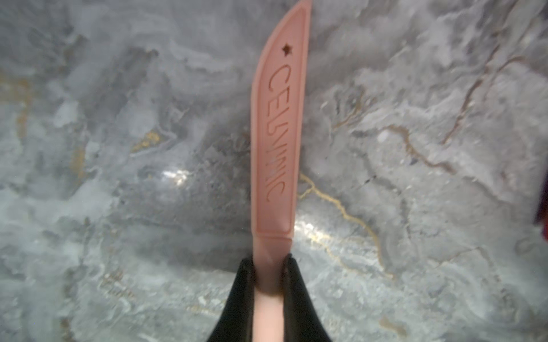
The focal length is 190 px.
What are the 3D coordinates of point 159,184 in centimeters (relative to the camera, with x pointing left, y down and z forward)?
(4.7, 0.9, 8.1)

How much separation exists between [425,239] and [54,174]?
17.8 centimetres

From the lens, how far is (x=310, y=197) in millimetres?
90

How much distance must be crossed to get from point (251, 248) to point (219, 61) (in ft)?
0.26

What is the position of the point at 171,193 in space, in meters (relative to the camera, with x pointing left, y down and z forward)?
(0.042, 0.013, 0.083)

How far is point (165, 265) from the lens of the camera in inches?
3.66

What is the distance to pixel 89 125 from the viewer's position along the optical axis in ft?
0.24

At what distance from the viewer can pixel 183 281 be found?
0.10 meters

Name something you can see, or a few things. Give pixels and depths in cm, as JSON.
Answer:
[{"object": "salmon pink fruit knife", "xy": [275, 133], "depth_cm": 7.6}]

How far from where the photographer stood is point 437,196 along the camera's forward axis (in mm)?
98

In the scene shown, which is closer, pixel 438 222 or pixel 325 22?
pixel 325 22

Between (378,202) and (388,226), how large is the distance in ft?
0.05

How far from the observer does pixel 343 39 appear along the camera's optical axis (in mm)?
72

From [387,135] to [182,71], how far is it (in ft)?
0.29

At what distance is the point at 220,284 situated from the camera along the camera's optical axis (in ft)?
0.33

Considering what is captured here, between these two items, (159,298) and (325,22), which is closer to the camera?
(325,22)

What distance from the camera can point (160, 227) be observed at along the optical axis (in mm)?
87
